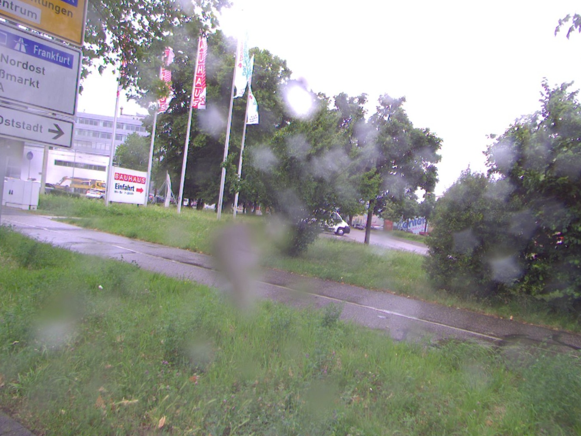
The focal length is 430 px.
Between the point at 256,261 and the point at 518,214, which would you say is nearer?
the point at 518,214

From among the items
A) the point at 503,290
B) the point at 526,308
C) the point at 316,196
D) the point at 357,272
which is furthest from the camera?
the point at 316,196

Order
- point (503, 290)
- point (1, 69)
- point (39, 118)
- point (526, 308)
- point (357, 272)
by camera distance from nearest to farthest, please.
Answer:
point (1, 69) < point (39, 118) < point (526, 308) < point (503, 290) < point (357, 272)

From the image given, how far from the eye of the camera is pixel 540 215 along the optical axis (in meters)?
8.46

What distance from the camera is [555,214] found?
8.89m

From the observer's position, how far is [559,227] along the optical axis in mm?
8063

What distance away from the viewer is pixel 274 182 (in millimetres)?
12361

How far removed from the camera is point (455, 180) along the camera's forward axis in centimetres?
1090

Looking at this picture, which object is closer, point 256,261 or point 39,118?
point 39,118

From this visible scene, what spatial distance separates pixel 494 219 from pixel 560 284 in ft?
6.20

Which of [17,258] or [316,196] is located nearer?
[17,258]

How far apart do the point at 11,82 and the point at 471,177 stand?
9068 millimetres

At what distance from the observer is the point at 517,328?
723cm

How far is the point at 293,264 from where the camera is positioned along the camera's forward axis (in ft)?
37.9

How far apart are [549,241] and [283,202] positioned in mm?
7000

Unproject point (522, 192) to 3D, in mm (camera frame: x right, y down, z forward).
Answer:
(5528, -579, 9757)

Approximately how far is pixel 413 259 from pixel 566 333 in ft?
21.9

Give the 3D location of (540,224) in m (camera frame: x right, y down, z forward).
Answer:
(5.35, 0.14, 8.75)

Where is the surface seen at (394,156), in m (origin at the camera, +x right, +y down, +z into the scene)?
(5.18, -2.91, 20.82)

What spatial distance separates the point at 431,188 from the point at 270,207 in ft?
31.6

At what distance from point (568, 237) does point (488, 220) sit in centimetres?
155

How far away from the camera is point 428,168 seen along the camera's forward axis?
20732mm

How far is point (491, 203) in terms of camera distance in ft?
29.0
